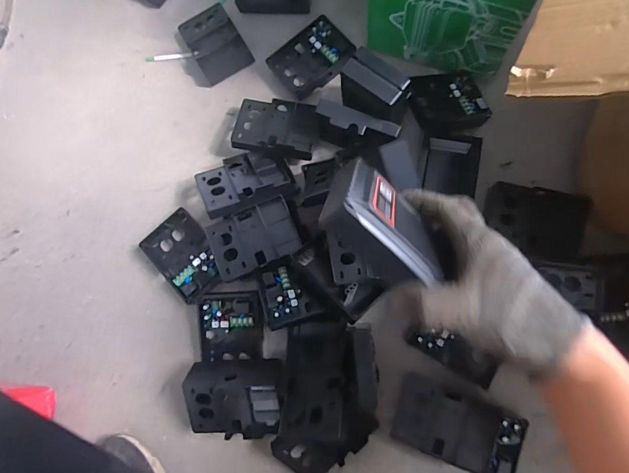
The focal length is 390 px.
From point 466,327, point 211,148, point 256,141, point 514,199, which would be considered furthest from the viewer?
point 211,148

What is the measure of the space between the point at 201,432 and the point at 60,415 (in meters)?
0.22

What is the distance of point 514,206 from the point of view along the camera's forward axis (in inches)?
20.86

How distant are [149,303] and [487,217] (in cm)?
52.3

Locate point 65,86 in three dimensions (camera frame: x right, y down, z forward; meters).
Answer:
(-0.412, -0.251, 0.674)

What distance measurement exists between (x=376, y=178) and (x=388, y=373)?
0.37m

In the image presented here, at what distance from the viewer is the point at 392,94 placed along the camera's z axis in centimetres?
49.7

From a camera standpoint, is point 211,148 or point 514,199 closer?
point 514,199

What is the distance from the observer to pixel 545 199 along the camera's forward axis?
1.703 feet

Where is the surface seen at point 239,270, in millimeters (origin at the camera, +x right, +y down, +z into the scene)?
(-104, 46, 558)

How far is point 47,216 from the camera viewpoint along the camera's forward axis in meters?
0.65

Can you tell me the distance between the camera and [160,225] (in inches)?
24.16

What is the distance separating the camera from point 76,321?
0.62 metres

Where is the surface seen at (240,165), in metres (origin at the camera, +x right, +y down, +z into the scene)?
(-0.112, -0.109, 0.606)

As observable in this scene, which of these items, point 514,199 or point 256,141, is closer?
point 514,199

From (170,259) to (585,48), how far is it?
1.897 ft

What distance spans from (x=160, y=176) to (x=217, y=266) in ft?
0.60

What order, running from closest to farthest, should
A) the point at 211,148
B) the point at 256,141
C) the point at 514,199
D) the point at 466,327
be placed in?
the point at 466,327
the point at 514,199
the point at 256,141
the point at 211,148

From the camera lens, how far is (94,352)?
611 millimetres

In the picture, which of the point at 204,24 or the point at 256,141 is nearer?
the point at 256,141

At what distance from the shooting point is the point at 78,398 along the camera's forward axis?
0.60 m

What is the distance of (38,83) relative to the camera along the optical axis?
68.2 cm

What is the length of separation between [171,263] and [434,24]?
51.1 cm
